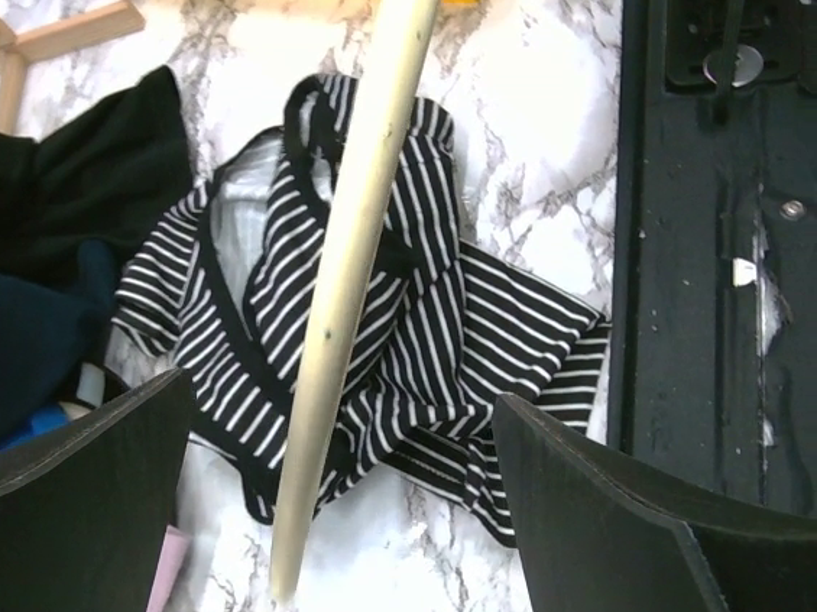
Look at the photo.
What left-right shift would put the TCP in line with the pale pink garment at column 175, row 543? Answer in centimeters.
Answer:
left 9.6 centimeters
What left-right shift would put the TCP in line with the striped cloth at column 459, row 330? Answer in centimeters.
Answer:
right 6.2 centimeters
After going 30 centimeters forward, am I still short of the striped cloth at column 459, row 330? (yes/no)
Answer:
no
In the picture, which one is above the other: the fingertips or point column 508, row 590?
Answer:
the fingertips
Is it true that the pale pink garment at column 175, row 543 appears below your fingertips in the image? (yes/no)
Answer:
yes
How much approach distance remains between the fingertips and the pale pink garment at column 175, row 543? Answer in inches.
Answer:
1.3 inches
